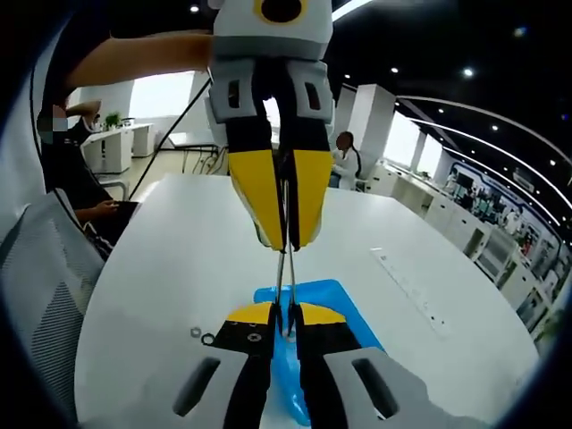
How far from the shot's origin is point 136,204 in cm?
71.5

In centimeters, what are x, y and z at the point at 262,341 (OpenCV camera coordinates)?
(-1.0, 5.1, 6.6)

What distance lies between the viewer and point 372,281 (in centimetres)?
34.7

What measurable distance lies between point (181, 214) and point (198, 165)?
3.04 m

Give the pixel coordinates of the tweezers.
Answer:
(279, 280)

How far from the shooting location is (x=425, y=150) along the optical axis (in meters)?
4.55

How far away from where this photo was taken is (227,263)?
311 millimetres

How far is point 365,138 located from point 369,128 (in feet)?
0.92

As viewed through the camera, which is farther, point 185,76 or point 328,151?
point 185,76

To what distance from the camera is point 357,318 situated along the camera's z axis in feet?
0.68

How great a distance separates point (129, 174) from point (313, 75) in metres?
3.41

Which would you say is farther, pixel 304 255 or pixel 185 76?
pixel 185 76

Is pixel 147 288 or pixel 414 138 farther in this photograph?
pixel 414 138

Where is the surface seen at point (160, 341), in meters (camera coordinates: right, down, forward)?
(-0.154, 0.149, 0.154)

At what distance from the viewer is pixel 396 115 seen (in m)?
3.92

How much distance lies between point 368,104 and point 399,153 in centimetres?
184.5

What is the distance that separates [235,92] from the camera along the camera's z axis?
91 millimetres

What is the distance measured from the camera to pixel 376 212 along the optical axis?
72.0 cm
